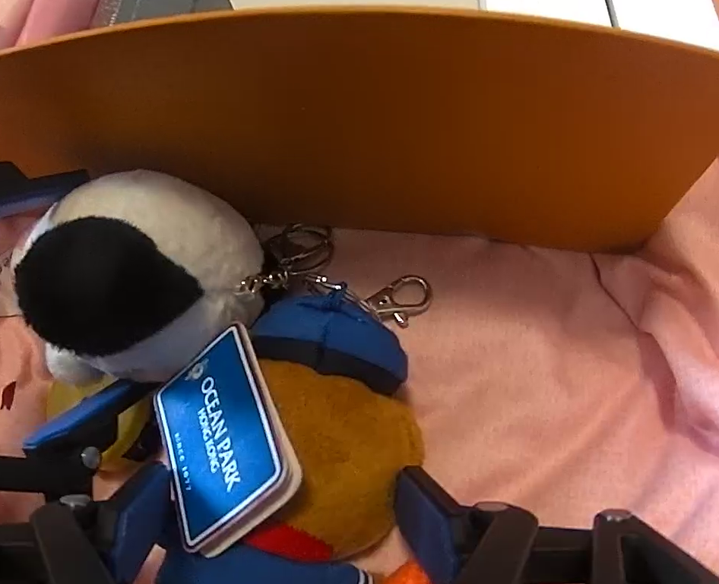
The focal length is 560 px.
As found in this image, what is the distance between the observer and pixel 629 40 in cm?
9.7

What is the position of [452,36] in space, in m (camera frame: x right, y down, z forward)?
(0.021, -0.054, 0.109)

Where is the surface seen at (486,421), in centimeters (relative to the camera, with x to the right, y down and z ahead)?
(4.1, 4.0, 17.4)

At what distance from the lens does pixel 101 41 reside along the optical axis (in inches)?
4.65

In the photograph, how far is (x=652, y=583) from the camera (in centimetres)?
7.1

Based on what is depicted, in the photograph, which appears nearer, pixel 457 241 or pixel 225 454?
pixel 225 454

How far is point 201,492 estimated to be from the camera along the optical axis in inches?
5.01

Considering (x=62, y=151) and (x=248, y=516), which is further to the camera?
(x=62, y=151)

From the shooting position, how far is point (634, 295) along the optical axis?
0.181 meters

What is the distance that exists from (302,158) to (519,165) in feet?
0.207

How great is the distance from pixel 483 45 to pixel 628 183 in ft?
0.220

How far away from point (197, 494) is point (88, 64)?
114 millimetres

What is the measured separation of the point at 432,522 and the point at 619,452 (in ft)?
0.281

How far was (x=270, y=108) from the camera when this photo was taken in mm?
143

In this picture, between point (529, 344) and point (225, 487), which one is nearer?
point (225, 487)

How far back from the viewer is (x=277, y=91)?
135 millimetres

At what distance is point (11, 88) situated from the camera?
0.443 feet

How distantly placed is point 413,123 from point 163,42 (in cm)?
6.5

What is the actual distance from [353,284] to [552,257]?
0.238ft

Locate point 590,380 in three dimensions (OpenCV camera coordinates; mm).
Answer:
(77, 27, 174)

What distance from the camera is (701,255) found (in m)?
0.164
